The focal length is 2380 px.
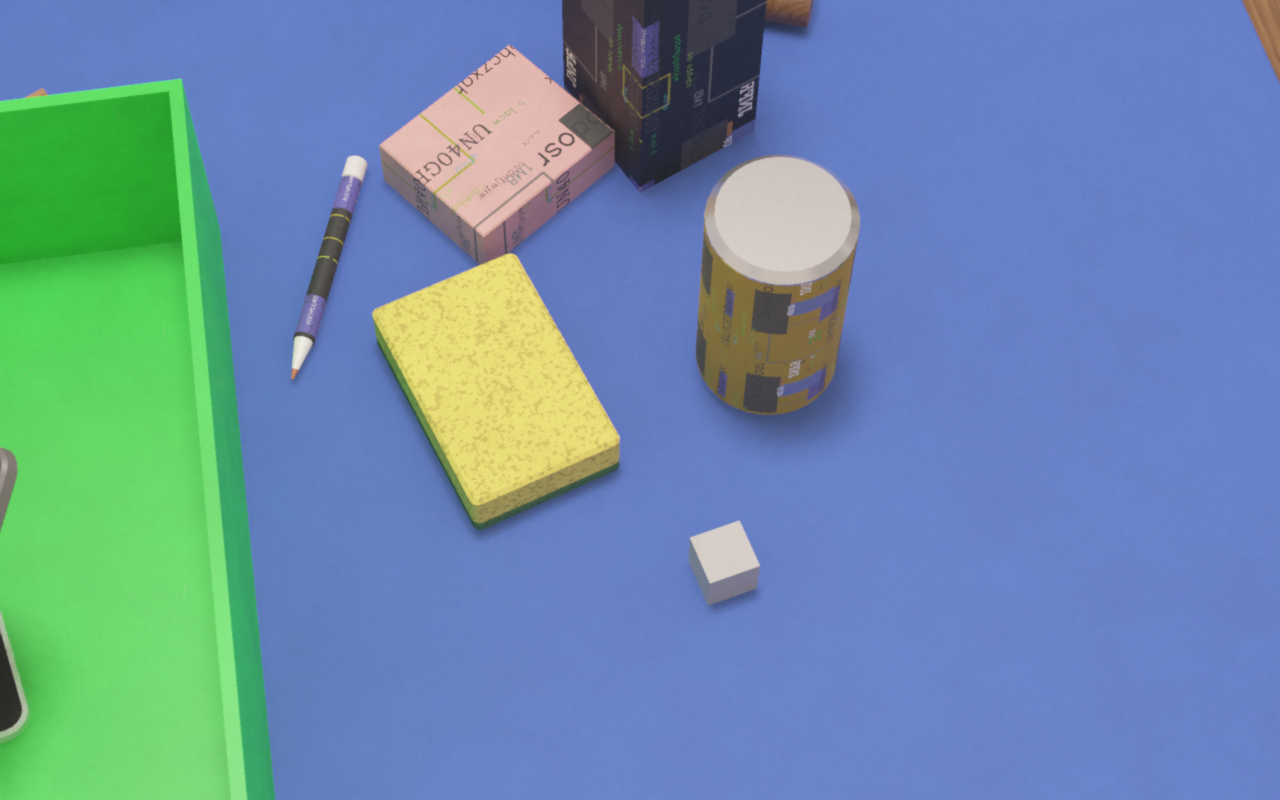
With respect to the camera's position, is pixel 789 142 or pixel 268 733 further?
pixel 789 142

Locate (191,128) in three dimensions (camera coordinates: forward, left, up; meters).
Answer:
(1.056, 0.199, 0.120)

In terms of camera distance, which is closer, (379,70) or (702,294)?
(702,294)

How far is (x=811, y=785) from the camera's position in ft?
3.322

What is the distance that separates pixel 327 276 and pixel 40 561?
0.188 m

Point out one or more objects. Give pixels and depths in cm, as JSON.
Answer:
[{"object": "cube", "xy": [723, 562], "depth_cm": 103.7}, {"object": "pen", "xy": [327, 260], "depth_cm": 112.5}]

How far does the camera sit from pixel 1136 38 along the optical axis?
47.56 inches

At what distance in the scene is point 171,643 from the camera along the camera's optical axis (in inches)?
40.82

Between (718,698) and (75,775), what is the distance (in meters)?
0.275

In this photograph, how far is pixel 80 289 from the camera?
3.687ft

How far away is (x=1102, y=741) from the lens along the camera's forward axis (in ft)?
3.359

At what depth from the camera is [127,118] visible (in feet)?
3.440

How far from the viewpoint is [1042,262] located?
1.142 metres

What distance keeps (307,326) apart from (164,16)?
20.7 centimetres

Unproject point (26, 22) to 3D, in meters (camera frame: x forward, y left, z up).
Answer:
(1.203, 0.310, 0.191)

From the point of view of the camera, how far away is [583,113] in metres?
1.143

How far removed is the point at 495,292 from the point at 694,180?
12.8cm
